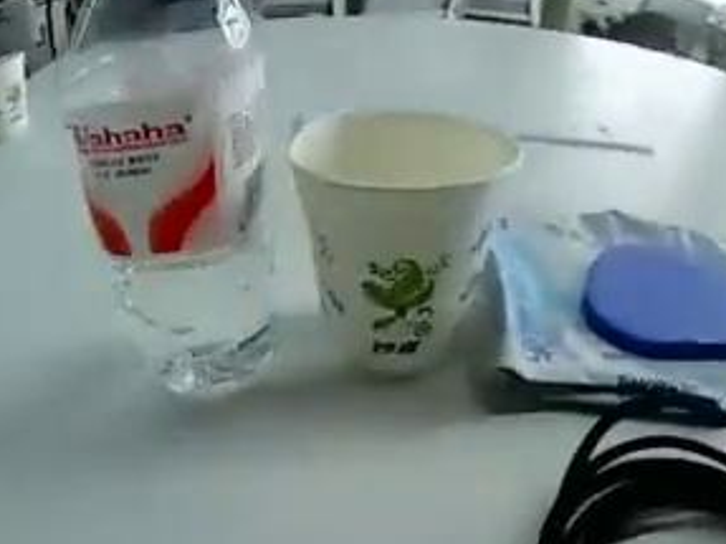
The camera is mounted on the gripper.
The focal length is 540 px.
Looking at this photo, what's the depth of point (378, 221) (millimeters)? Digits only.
149
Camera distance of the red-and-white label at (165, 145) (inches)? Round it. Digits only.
5
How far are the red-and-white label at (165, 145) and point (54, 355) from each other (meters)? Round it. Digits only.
0.13
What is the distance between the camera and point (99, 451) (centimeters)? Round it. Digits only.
17
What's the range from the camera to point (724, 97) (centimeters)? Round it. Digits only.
70
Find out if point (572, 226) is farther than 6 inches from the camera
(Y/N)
Y.
